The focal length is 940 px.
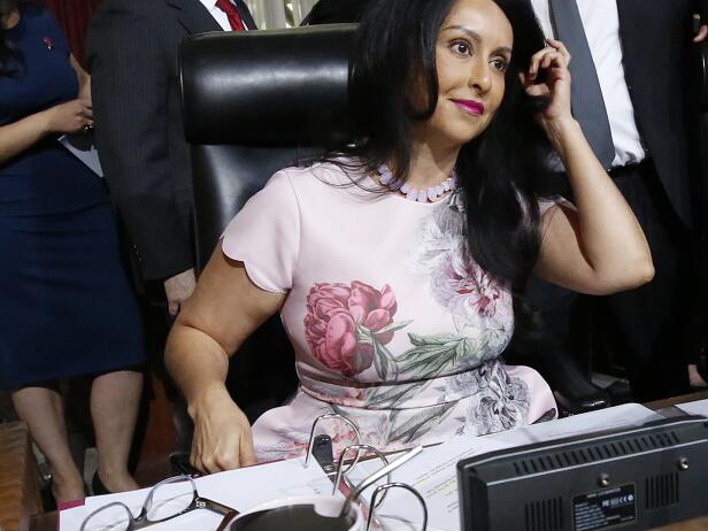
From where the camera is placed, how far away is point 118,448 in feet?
7.76

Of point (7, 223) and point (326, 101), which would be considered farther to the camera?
point (7, 223)

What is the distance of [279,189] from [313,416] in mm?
317

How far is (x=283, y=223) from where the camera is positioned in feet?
4.24

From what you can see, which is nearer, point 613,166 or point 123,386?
point 613,166

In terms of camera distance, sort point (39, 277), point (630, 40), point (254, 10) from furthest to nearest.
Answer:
point (254, 10) → point (39, 277) → point (630, 40)

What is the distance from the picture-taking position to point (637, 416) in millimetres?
1075

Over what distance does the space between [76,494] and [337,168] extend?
1.32 m

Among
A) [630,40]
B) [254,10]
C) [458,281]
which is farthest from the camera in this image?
[254,10]

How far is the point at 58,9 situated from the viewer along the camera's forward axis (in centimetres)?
492

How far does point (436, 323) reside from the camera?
49.8 inches

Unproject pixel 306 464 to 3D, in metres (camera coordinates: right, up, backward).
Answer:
(-0.05, -0.21, -1.02)

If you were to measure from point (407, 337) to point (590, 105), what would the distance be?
2.76 feet

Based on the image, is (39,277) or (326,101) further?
(39,277)

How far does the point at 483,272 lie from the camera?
133 centimetres

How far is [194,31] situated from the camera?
1956 mm

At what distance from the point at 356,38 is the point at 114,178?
717mm

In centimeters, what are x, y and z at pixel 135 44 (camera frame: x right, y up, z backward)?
(-43, 44, -187)

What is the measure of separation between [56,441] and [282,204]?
1.29m

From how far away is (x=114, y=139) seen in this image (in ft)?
6.08

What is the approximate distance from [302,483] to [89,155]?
1514 millimetres

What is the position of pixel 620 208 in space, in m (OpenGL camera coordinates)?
(0.39, 0.08, -1.36)

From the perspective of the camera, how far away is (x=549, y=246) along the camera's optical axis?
1435 mm
